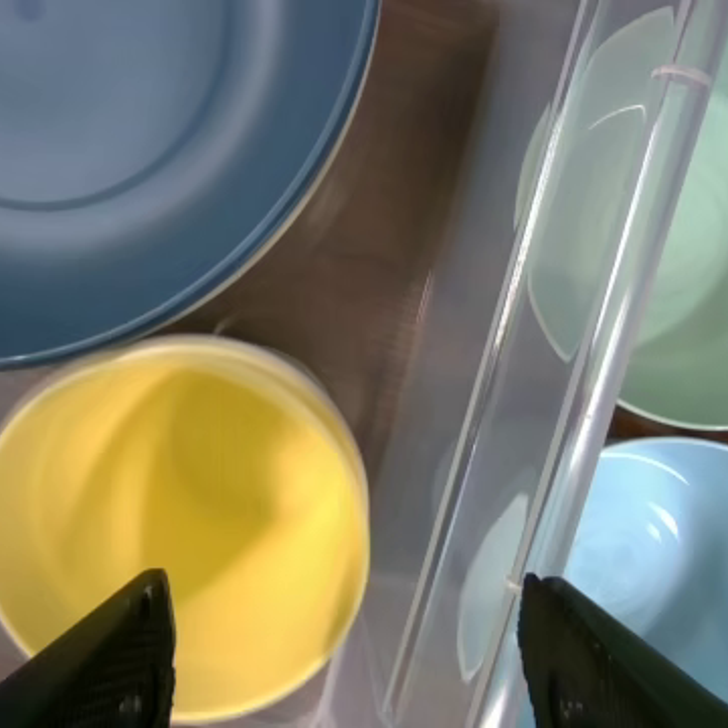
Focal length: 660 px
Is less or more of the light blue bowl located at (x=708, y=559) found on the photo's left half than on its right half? less
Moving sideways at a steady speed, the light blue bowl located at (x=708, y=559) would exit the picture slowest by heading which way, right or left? left
